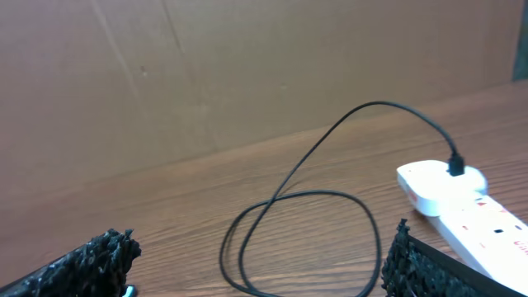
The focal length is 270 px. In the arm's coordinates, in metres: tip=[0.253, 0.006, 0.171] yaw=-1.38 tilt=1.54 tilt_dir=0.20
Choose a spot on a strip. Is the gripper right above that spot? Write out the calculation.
Strip: pixel (485, 233)
Going straight down, the gripper lands: below the picture
Offset right in the picture ≈ 0.172 m
Offset up in the picture ≈ 0.119 m
Picture right, in the arm's axes = (cos(yaw), sin(yaw)) = (cos(-1.38), sin(-1.38)) = (0.190, -0.982)
Picture up, in the arm's axes = (-sin(yaw), cos(yaw)) = (0.982, 0.190)
Move = offset right · picture right + offset up · picture up = 0.172 · (0.190, -0.982) + 0.119 · (0.982, 0.190) = (0.150, -0.146) m
Goal = tip + move = (0.253, 0.006) + (0.150, -0.146) = (0.403, -0.140) m
Length of the move = √(0.150² + (-0.146)²) = 0.209 m
Lined up (within 0.02 m)? 0.209 ≥ 0.02, so no
